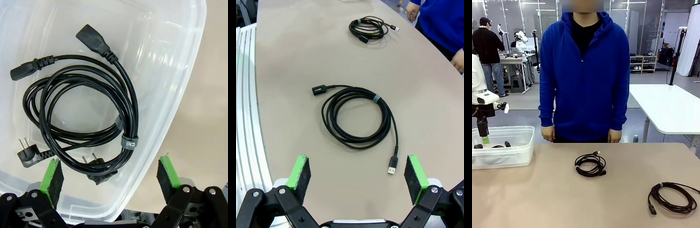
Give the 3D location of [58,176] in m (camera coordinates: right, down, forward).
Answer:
(-0.043, 0.049, 0.123)

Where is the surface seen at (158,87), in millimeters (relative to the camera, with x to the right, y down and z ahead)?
(50, -29, 187)

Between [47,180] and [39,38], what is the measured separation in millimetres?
189

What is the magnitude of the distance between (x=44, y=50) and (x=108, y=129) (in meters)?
0.150

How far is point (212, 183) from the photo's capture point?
1.229 feet

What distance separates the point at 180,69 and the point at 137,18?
0.387 feet

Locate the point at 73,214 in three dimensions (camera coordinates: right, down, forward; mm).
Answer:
(-58, 146, 218)

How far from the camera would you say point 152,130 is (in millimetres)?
173

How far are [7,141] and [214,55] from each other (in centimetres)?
37.1

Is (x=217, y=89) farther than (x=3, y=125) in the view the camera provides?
Yes

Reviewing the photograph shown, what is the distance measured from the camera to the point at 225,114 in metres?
0.297

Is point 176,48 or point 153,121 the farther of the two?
point 153,121

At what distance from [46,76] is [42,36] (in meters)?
0.059

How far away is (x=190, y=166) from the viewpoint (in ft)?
1.112

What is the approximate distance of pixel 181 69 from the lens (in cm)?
14.5

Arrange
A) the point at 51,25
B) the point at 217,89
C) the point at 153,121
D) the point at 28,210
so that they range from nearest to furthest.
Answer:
the point at 28,210 < the point at 153,121 < the point at 51,25 < the point at 217,89

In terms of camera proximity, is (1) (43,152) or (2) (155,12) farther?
(1) (43,152)

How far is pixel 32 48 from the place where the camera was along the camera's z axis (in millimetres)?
210

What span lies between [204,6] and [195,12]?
1.1 centimetres

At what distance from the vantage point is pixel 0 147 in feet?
0.719

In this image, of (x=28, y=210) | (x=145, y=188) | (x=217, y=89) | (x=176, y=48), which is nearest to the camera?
(x=28, y=210)

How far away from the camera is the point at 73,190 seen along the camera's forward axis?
335mm

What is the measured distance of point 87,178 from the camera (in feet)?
1.065
